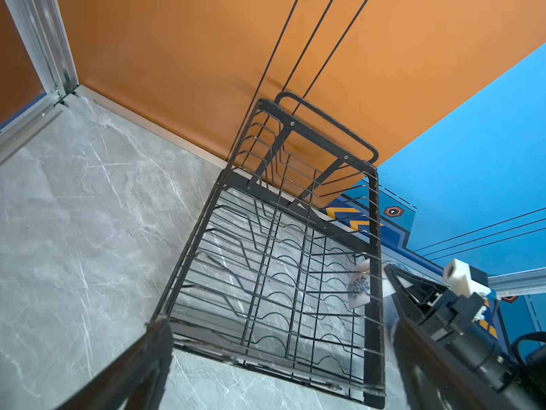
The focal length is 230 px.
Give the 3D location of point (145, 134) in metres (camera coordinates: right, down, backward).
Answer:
(-0.258, -0.135, -0.482)

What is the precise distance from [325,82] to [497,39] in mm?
214

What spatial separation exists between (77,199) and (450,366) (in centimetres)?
49.4

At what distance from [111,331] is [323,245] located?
41.2 cm

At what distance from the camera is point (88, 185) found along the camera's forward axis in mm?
404

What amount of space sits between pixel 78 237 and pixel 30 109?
0.793ft

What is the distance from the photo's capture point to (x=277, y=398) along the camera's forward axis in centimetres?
39.5

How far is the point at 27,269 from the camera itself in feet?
1.10

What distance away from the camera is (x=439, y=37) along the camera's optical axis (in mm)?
275

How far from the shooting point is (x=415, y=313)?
28.1 cm

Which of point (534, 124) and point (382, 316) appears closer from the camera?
point (382, 316)

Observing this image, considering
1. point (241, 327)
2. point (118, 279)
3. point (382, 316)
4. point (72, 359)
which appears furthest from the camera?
point (241, 327)

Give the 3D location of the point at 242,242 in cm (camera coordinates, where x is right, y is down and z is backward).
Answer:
(-6.1, 7.2, -47.9)

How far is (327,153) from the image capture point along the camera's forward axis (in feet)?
1.54

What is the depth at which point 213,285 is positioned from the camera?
423 millimetres

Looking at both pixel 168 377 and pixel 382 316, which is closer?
pixel 382 316

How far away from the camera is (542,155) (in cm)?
35.6

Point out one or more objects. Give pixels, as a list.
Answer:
- rack [267, 248]
- held bowl [359, 289]
